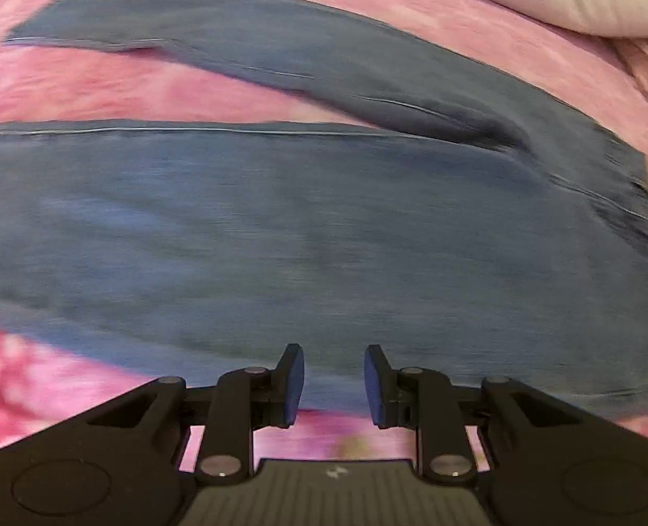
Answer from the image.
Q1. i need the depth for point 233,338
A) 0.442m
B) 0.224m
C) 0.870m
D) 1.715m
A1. B)

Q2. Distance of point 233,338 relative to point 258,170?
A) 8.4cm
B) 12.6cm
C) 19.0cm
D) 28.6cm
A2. B)

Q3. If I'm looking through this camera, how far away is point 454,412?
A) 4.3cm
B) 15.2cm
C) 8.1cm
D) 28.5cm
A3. C)

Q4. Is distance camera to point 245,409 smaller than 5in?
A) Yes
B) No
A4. A)

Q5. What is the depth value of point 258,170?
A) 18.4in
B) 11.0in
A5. B)

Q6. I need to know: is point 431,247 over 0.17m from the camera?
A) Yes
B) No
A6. A)

